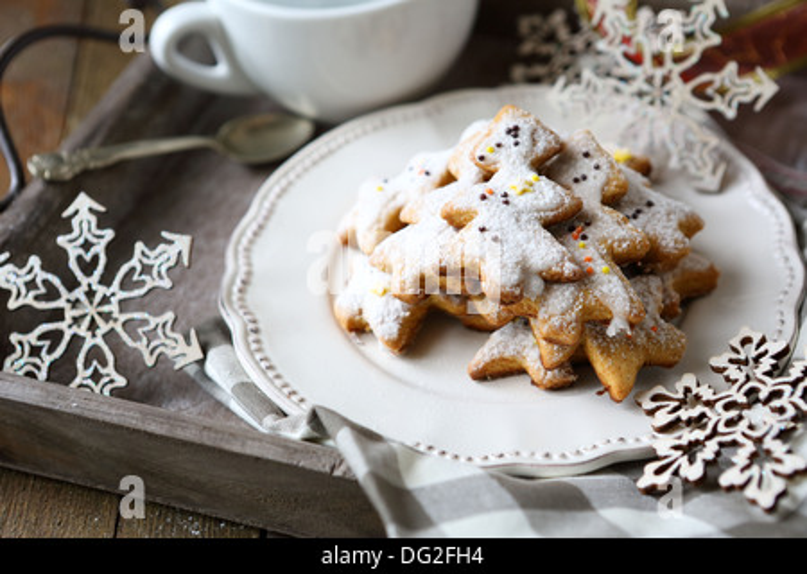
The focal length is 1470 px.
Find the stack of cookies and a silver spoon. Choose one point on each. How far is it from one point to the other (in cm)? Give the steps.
Stack of cookies: at (528, 253), depth ≈ 50.1 cm
Silver spoon: at (226, 142), depth ≈ 64.5 cm
Difference in the image plane ≈ 13.1 cm
Depth difference = 64.5 - 50.1 = 14.4 cm
Distance = sqrt(difference in the image plane^2 + depth difference^2) = sqrt(13.1^2 + 14.4^2) = 19.5 cm
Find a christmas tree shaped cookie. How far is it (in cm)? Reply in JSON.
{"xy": [590, 250], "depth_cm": 50.8}
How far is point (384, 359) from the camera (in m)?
0.54
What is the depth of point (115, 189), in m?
0.62
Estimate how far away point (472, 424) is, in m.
0.51
